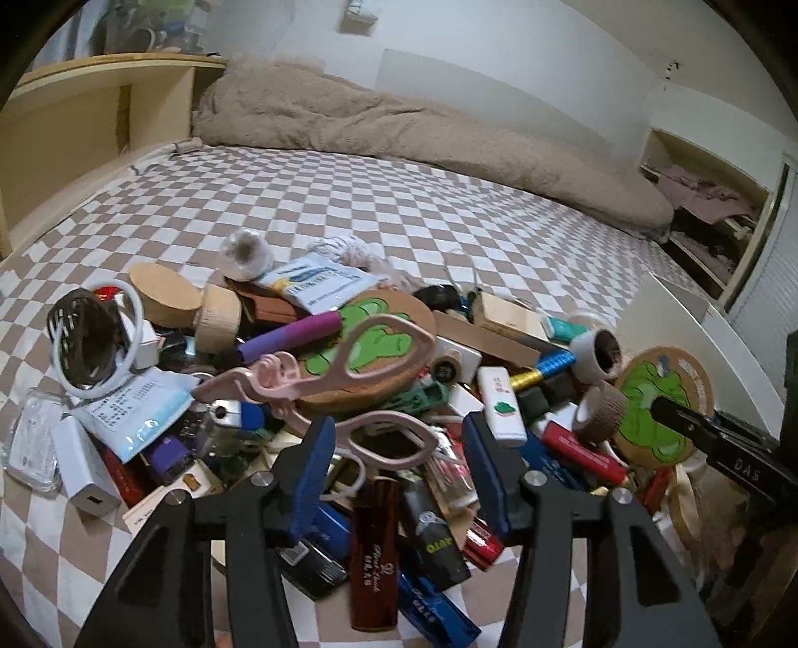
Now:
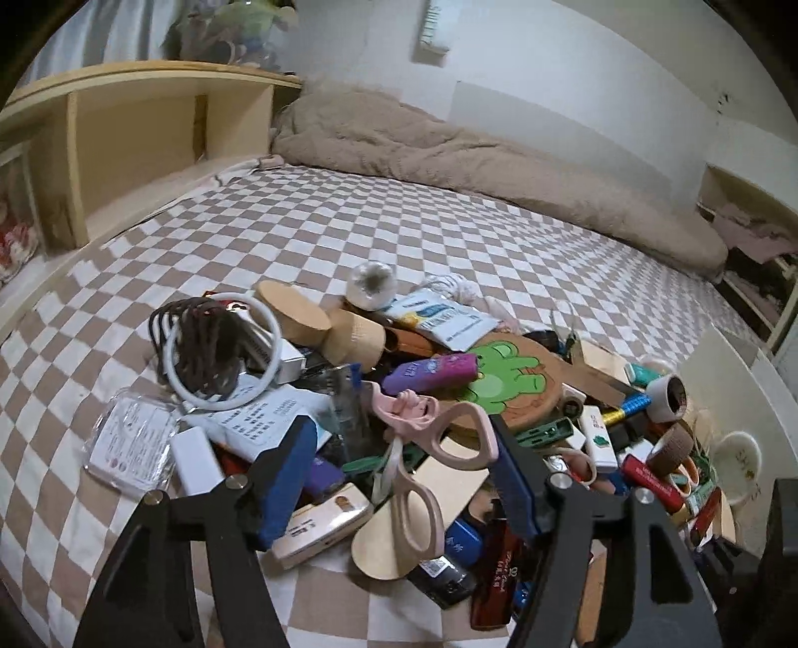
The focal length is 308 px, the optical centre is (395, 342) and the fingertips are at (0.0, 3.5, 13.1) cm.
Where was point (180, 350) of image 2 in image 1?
[64, 344]
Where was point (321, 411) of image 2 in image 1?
[178, 391]
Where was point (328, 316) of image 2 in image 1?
[200, 293]
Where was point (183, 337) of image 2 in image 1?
[67, 331]
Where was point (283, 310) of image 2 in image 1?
[146, 292]
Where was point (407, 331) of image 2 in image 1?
[274, 298]
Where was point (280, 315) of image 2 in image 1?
[145, 297]
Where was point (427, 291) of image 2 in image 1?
[313, 255]
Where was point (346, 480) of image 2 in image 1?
[191, 457]
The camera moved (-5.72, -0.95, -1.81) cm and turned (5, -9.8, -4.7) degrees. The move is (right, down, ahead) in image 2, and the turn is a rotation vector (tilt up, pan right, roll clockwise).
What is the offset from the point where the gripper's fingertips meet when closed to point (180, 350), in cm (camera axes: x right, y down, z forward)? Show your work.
In image 1: (64, 344)
Lens distortion: too large to triangulate
Depth by eye ≈ 16.4 cm
Right of the camera ≈ -14.0 cm
Down from the camera ≈ 0.5 cm
Offset = (right, down, depth) − fingertips = (-14.0, 0.5, 16.4) − (0.0, 3.5, 13.1) = (-14.0, -3.0, 3.3) cm
Between the fingers? no
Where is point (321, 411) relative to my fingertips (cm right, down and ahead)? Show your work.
In image 1: (178, 391)
Lens distortion: too large to triangulate
Depth by eye ≈ 17.1 cm
Right of the camera ≈ -4.3 cm
Down from the camera ≈ 4.0 cm
Offset = (right, down, depth) − fingertips = (-4.3, 4.0, 17.1) − (0.0, 3.5, 13.1) = (-4.3, 0.5, 4.0) cm
Between the fingers? no
